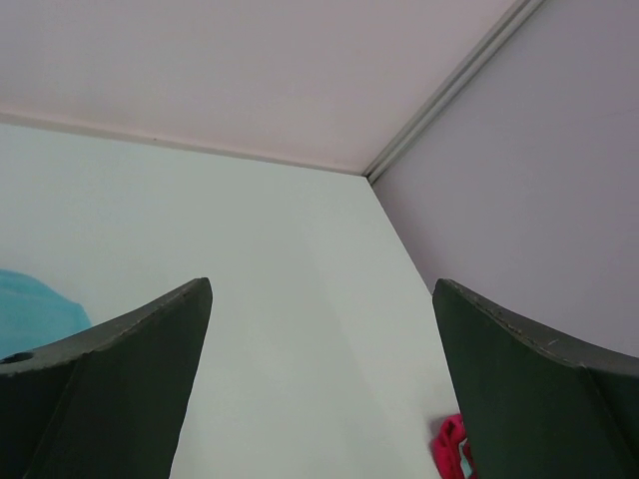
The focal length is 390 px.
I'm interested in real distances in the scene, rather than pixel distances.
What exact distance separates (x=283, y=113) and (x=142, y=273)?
1.149ft

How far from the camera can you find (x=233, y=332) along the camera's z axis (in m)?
0.457

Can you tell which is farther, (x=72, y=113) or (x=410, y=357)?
(x=410, y=357)

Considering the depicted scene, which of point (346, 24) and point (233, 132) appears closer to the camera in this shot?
point (346, 24)

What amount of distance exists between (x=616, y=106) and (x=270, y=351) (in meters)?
0.590

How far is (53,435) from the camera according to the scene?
0.065m

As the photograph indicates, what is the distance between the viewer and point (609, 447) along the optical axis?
0.201 ft

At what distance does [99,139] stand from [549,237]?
679 mm

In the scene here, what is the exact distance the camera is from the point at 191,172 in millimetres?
569

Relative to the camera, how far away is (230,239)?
0.535 metres

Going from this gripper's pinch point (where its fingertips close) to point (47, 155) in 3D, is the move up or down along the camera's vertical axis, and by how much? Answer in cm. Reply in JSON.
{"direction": "up", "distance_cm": 11.9}

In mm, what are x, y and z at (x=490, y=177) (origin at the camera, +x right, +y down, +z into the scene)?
(298, -117, 697)

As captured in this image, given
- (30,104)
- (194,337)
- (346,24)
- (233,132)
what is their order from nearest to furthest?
(194,337) < (30,104) < (346,24) < (233,132)

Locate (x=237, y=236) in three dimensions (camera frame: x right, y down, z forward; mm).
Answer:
(-122, -9, 547)

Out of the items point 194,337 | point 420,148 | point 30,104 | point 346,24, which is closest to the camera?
point 194,337

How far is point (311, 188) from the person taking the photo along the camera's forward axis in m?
0.716

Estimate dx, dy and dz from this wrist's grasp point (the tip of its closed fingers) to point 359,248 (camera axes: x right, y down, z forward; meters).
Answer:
(0.064, -0.005, 0.545)

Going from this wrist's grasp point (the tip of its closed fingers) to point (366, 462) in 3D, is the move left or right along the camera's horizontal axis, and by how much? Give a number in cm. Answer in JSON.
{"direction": "right", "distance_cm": 5.2}

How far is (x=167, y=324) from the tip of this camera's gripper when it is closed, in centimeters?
5.9

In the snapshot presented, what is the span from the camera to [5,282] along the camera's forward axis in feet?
1.057

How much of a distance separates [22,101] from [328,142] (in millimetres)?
467

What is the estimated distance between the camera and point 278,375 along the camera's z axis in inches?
18.01

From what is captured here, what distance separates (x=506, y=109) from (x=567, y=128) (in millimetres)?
108

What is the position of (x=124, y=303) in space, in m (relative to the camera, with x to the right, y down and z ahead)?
(-0.208, 0.064, 0.404)

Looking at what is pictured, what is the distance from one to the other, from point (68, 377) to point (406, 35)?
0.659 metres

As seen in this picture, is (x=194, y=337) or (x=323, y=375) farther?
(x=323, y=375)

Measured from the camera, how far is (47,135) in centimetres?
46.9
